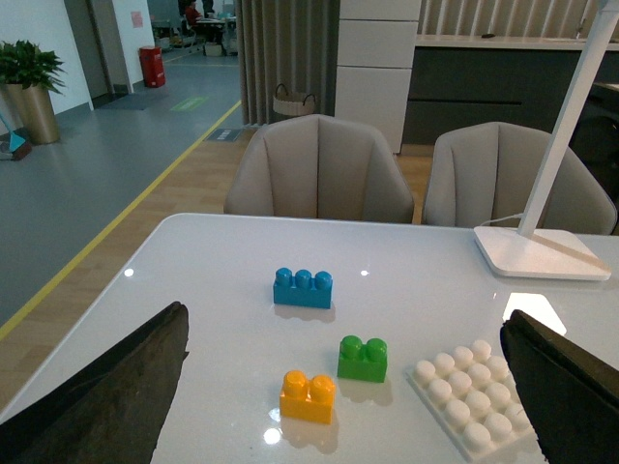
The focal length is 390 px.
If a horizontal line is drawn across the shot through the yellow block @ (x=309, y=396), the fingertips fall above it.
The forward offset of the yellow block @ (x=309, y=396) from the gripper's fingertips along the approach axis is 8.6 inches.
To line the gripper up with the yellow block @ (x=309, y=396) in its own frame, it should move 0.3 inches left and 12.5 inches down.
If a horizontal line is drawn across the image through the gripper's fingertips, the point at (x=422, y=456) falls below it.
